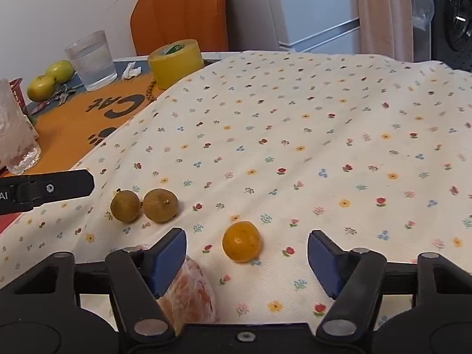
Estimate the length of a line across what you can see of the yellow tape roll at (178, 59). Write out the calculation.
True span: about 7.6 cm
Edges: (152, 72), (201, 53)
Span in pixels = sqrt((201 - 152)^2 + (72 - 53)^2) = 53 px
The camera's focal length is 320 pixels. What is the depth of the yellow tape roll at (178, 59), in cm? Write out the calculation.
Depth = focal length * true span / span in pixels = 320 * 7.6 / 53 = 45.9 cm
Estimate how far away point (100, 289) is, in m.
0.082
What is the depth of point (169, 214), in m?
0.236
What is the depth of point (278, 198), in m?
0.230
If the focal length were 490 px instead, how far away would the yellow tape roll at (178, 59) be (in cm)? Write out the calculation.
Depth = focal length * true span / span in pixels = 490 * 7.6 / 53 = 70.3 cm
